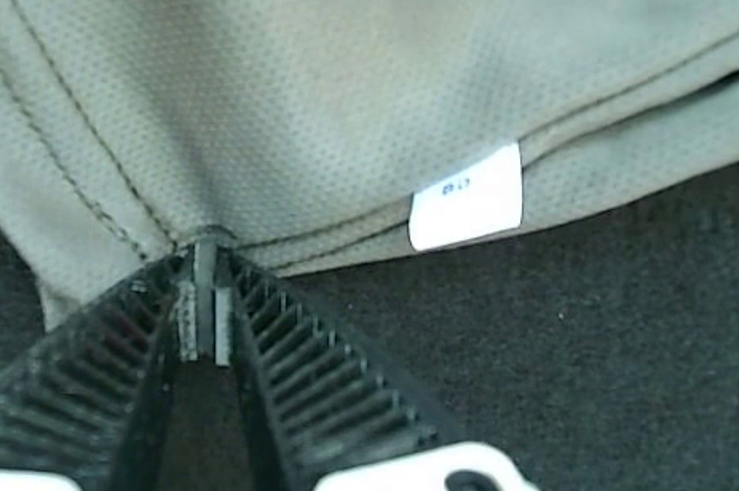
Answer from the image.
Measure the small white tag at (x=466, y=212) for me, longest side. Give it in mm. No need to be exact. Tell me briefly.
around 25mm
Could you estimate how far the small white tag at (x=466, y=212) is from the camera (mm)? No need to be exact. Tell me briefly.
Roughly 155mm from the viewpoint.
